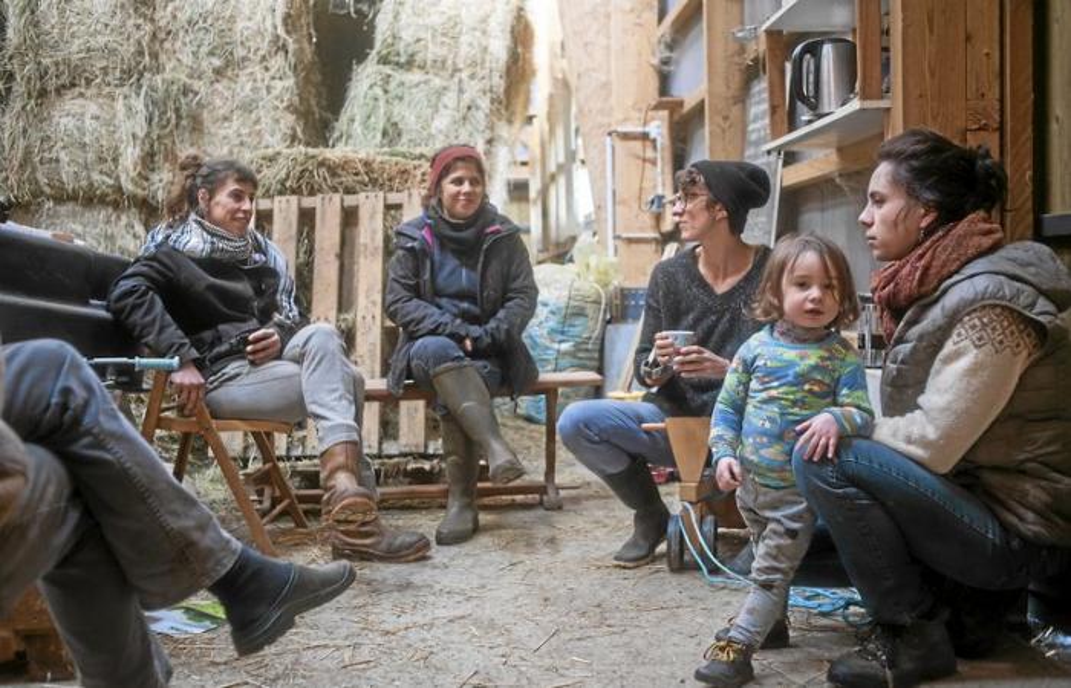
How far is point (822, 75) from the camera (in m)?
3.455
